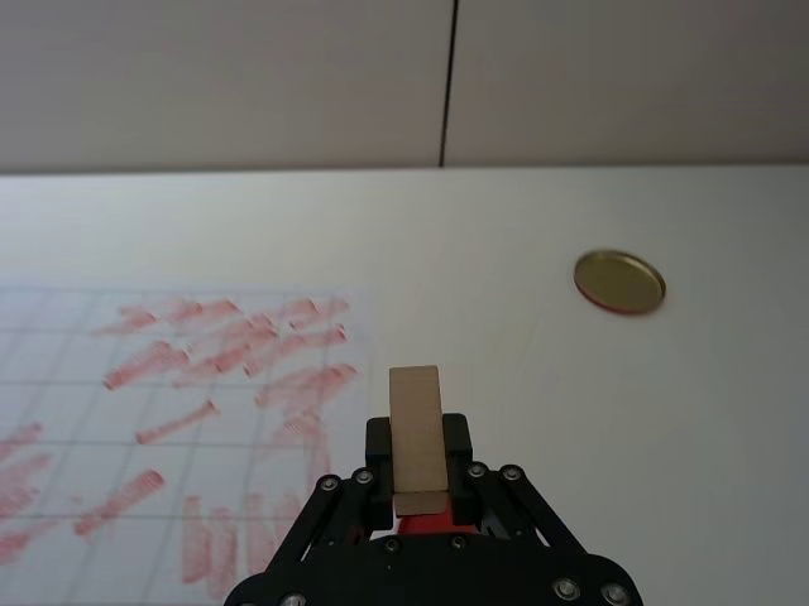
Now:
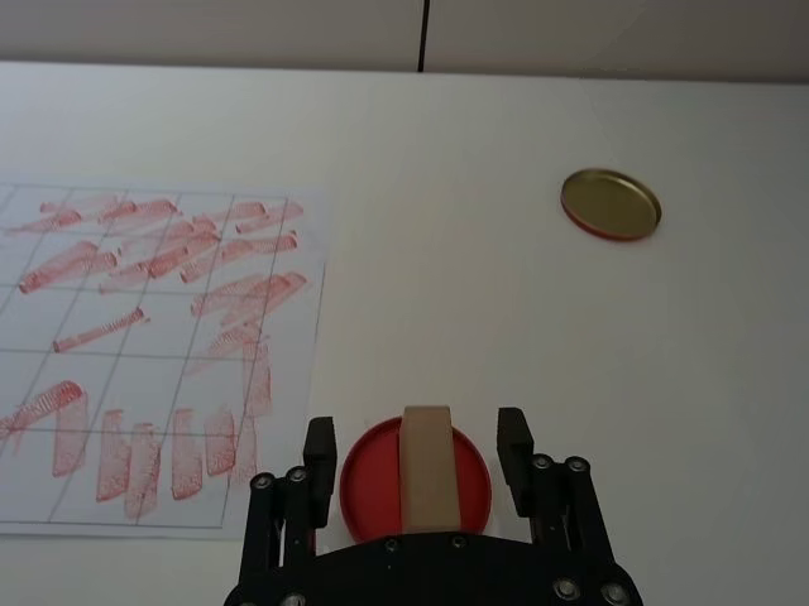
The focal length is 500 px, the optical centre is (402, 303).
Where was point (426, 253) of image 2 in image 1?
[460, 339]
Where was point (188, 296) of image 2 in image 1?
[252, 388]
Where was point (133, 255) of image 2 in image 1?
[202, 352]
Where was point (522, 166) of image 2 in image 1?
[541, 253]
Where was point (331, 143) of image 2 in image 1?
[368, 240]
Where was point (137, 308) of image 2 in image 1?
[208, 401]
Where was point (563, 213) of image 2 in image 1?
[577, 292]
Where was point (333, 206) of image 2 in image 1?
[373, 299]
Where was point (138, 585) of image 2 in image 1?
out of view
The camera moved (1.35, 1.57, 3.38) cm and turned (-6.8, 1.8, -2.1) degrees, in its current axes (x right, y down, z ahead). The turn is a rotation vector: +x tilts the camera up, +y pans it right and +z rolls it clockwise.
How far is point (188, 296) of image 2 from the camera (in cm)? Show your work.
Match in image 1: (252, 388)
Lens distortion: small
With the camera's turn undone = (252, 388) rotated by (6.8, -1.8, 2.1) degrees = (235, 323)
Disparity in x = 235 - 188 = 47 px
Pixels from centre = 235 - 402 = -167 px
Depth = (focal length × move right - pixels from centre × move ahead) / disparity = (500 × 1.35 - (-167) × 3.38) / 47 = (675 - (-564.46)) / 47 = 1239.46 / 47 = 26.4 cm
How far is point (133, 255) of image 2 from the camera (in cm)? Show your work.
Match in image 1: (202, 352)
Lens distortion: small
With the camera's turn undone = (202, 352) rotated by (6.8, -1.8, 2.1) degrees = (184, 285)
Disparity in x = 184 - 133 = 51 px
Pixels from centre = 184 - 402 = -218 px
Depth = (focal length × move right - pixels from centre × move ahead) / disparity = (500 × 1.35 - (-218) × 3.38) / 51 = (675 - (-736.84)) / 51 = 1411.84 / 51 = 27.7 cm
